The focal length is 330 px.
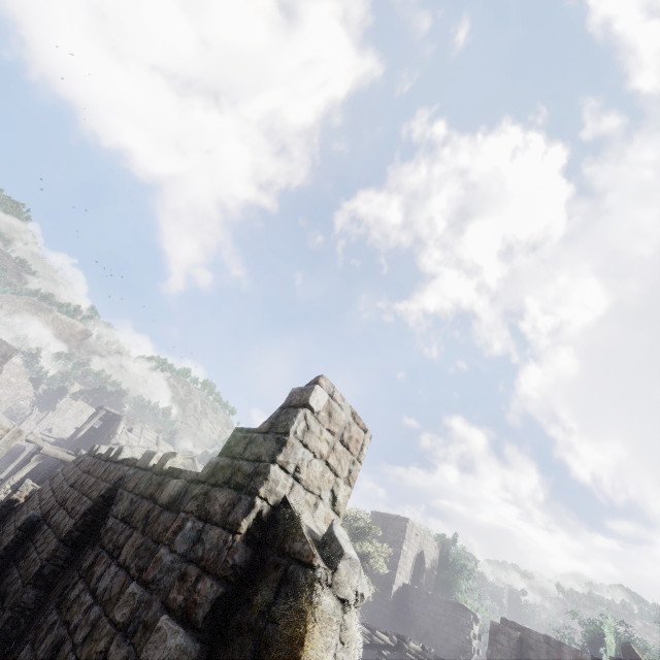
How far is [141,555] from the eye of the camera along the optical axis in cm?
447

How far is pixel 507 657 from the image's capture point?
1530 cm

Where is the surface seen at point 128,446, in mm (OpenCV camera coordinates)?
(-18376, 10574, 30078)

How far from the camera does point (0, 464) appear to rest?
1622 inches

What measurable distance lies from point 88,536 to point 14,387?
222 ft

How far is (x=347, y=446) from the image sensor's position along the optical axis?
4.34 metres

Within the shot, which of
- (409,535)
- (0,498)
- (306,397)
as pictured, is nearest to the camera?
(306,397)

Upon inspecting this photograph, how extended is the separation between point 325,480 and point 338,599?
1310 mm

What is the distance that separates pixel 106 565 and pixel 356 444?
13.6ft

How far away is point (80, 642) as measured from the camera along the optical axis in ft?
13.1

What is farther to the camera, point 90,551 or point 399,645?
point 399,645

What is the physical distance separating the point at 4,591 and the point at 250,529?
25.6 feet

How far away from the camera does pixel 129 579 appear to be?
4.27 meters

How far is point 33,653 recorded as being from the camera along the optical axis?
14.8 feet

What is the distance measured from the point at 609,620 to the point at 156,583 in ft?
112

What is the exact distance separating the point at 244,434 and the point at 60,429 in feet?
236

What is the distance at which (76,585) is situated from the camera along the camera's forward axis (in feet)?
16.5

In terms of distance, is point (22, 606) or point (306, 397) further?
point (22, 606)

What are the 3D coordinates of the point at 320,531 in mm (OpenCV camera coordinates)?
(-104, 2143, 3508)

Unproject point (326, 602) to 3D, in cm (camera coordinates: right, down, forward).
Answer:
(-3, 208, 252)

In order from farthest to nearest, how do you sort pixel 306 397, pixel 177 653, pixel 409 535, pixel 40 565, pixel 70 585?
pixel 409 535 → pixel 40 565 → pixel 70 585 → pixel 306 397 → pixel 177 653

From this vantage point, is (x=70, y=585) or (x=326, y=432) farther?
(x=70, y=585)

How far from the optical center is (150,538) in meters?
4.63
